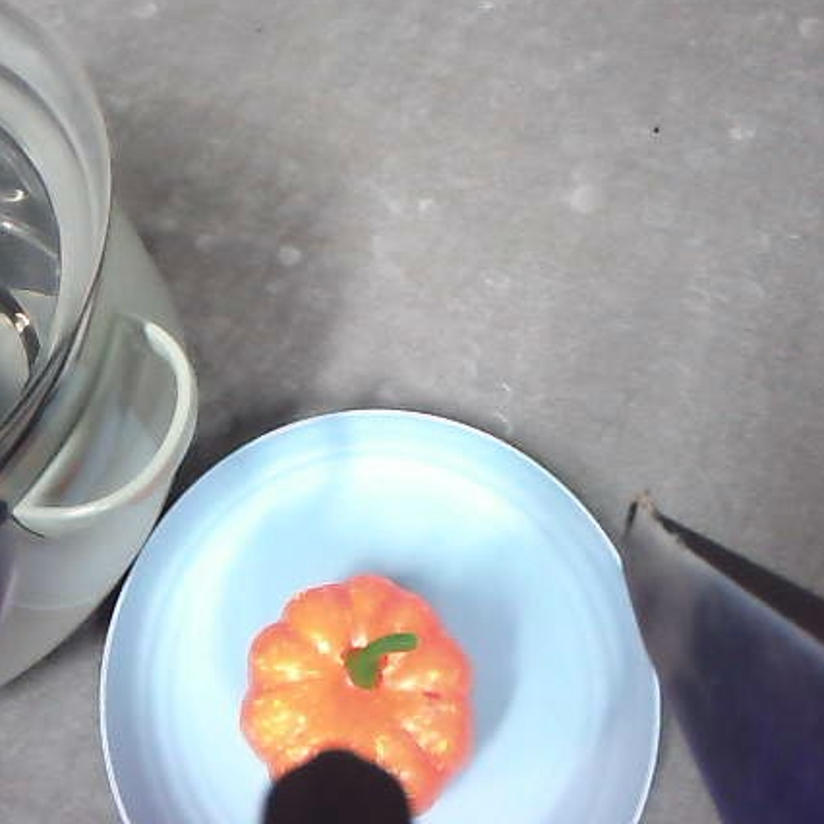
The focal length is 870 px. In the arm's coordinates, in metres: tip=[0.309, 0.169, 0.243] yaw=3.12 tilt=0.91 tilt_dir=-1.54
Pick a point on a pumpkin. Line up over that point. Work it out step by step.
Pumpkin: at (356, 693)
Where the gripper would land: (350, 708)
Offset right in the image ~ 0.002 m
Offset up in the image ~ 0.005 m
Image right, in the arm's axes = (cos(yaw), sin(yaw)) = (cos(3.12), sin(3.12)) = (-1.000, 0.022)
Image up, in the arm's axes = (-sin(yaw), cos(yaw)) = (-0.022, -1.000)
Move = offset right * image right + offset up * image up = 0.002 * (-1.000, 0.022) + 0.005 * (-0.022, -1.000) = (-0.002, -0.005) m
Target = tip + move = (0.309, 0.169) + (-0.002, -0.005) = (0.307, 0.164) m
Length of the move = sqrt((-0.002)**2 + (-0.005)**2) = 0.005 m
Lined up already (within 0.02 m)? 0.005 < 0.02, so yes
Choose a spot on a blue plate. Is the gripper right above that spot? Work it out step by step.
Blue plate: at (540, 573)
Where the gripper would land: (350, 708)
Offset right in the image ~ 0.074 m
Offset up in the image ~ 0.058 m
Image right, in the arm's axes = (cos(yaw), sin(yaw)) = (cos(3.12), sin(3.12)) = (-1.000, 0.022)
Image up, in the arm's axes = (-sin(yaw), cos(yaw)) = (-0.022, -1.000)
Move = offset right * image right + offset up * image up = 0.074 * (-1.000, 0.022) + 0.058 * (-0.022, -1.000) = (-0.075, -0.056) m
Target = tip + move = (0.309, 0.169) + (-0.075, -0.056) = (0.234, 0.113) m
Length of the move = sqrt((-0.075)**2 + (-0.056)**2) = 0.094 m
Lined up (within 0.02 m)? 0.094 >= 0.02, so no
